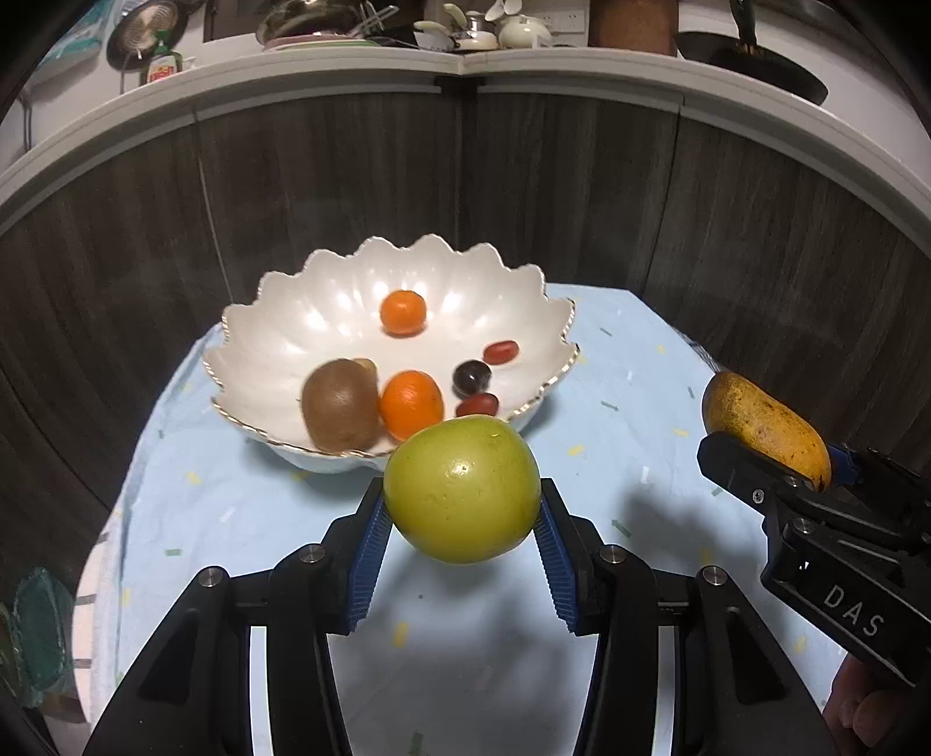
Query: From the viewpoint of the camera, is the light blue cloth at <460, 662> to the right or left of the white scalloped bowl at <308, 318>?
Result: Right
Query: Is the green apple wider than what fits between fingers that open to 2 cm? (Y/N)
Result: Y
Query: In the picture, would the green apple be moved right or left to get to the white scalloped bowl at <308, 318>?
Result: Left
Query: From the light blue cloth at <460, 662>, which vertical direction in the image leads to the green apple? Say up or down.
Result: Up
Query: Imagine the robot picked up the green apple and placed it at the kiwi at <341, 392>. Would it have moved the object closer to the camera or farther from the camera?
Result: Farther
